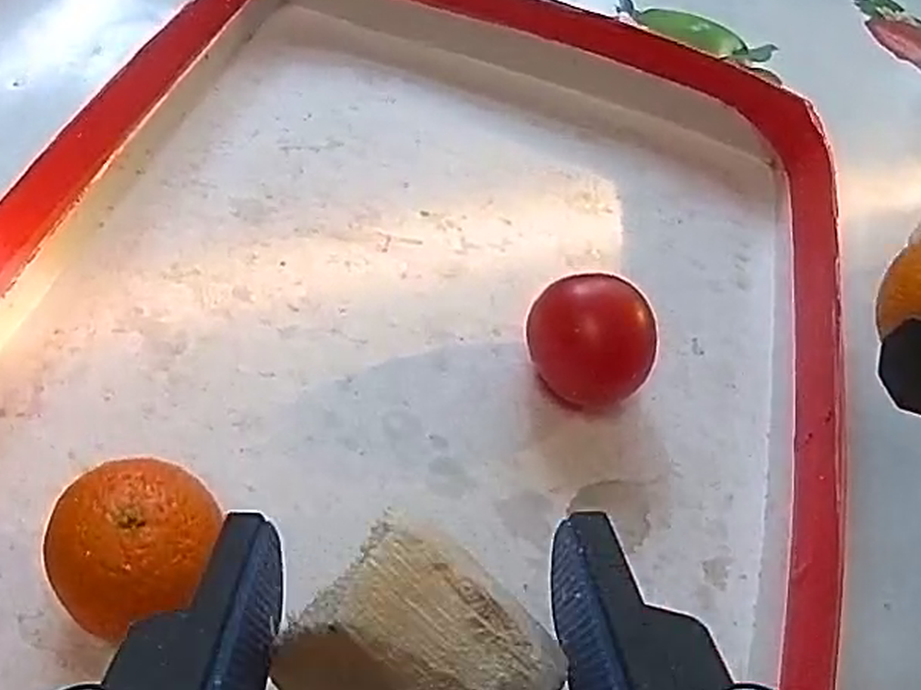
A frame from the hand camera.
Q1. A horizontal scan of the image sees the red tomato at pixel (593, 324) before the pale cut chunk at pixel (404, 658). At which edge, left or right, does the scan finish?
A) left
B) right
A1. A

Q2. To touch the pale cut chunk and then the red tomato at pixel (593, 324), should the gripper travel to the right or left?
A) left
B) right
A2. B

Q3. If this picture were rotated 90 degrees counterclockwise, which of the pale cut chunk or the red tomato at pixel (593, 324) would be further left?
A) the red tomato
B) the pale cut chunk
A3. A

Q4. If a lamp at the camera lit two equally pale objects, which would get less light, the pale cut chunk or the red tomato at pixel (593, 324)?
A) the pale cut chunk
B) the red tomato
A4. B

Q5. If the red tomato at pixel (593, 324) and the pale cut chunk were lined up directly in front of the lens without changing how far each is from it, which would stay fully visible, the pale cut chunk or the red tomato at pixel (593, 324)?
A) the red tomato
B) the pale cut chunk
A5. B

